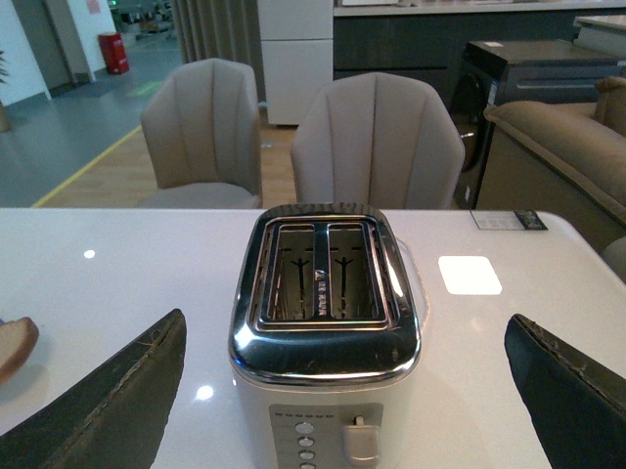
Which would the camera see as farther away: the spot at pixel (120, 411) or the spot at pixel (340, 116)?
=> The spot at pixel (340, 116).
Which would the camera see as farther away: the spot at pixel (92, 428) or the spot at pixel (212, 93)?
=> The spot at pixel (212, 93).
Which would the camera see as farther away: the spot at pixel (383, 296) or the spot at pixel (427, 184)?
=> The spot at pixel (427, 184).
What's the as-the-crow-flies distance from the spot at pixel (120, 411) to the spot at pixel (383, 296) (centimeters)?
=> 28.1 centimeters.
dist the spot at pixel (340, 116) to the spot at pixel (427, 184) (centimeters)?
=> 32.5 centimeters.
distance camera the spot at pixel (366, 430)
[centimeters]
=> 29.0 centimeters.
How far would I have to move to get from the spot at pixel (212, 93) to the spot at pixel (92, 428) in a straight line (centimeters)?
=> 154.3 centimeters.
